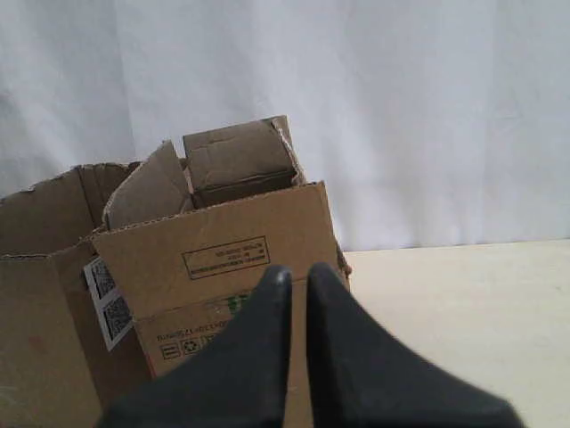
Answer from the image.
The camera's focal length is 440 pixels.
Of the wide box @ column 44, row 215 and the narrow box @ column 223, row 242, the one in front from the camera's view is the narrow box.
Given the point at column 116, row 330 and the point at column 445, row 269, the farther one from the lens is the point at column 445, row 269.
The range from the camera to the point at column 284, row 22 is 595 mm.
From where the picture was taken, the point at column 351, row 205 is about 674 mm away.
